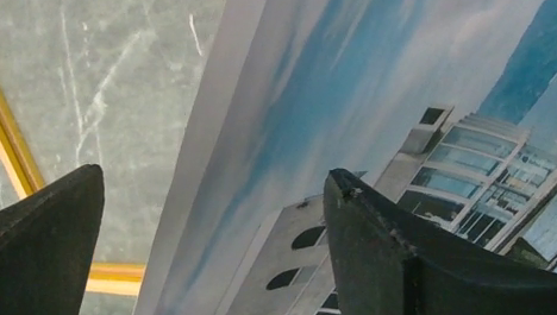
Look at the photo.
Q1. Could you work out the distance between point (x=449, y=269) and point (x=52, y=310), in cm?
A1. It comes to 7.9 centimeters.

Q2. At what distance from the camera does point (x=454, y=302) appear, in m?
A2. Roughly 0.065 meters.

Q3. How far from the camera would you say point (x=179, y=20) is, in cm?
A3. Approximately 32.9 centimeters.

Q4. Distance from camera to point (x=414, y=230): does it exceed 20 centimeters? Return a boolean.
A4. false

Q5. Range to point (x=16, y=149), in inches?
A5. Approximately 18.6 inches.

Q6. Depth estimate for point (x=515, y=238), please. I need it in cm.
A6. I'd estimate 28.0 centimeters.

